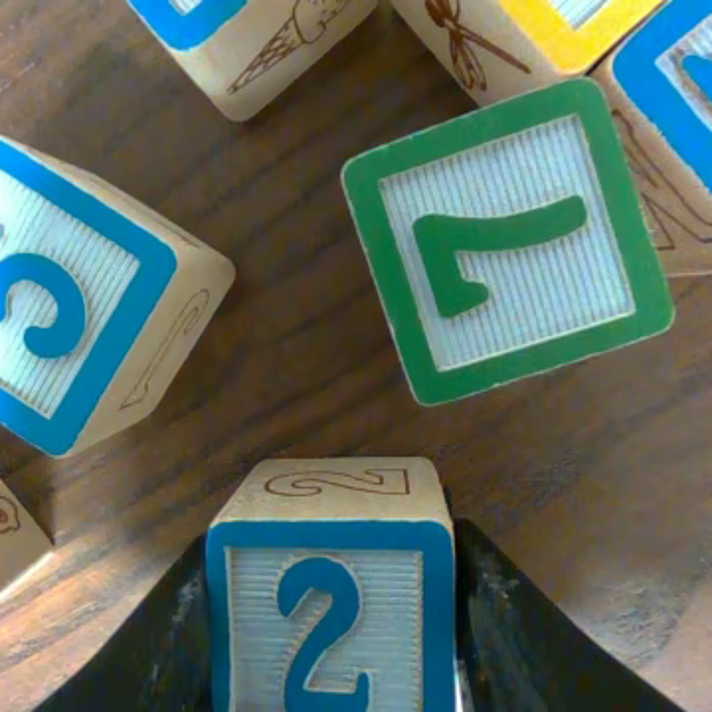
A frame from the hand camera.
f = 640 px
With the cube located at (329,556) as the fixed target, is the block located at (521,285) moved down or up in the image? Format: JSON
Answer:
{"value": "down"}
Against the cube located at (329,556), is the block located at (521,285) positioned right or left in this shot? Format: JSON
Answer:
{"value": "right"}
